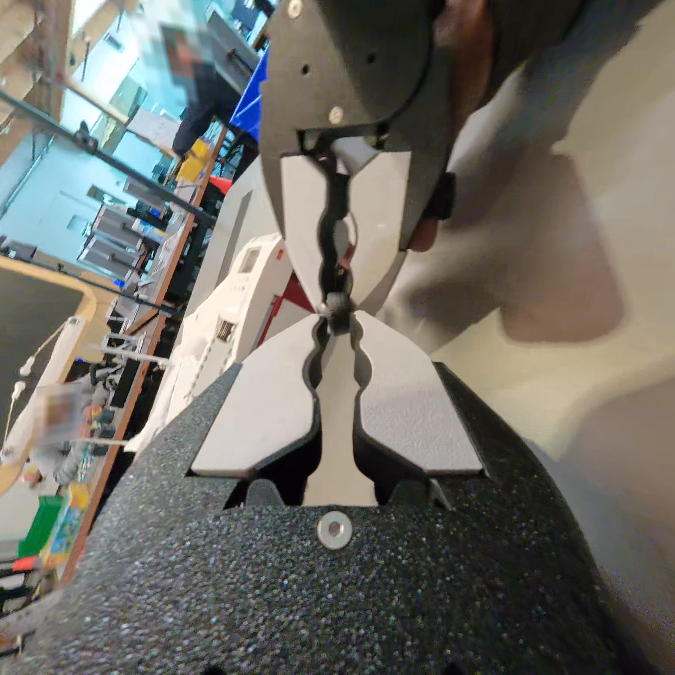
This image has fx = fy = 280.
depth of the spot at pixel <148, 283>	182.3 centimetres
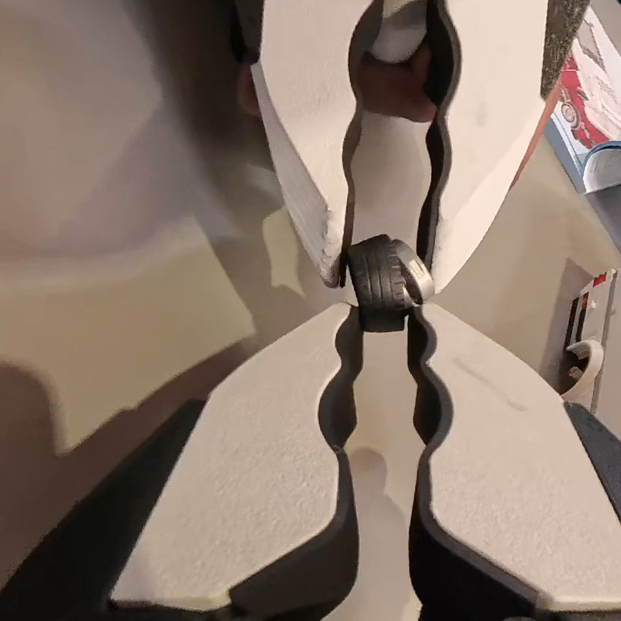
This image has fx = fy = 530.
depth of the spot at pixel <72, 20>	20.4 centimetres
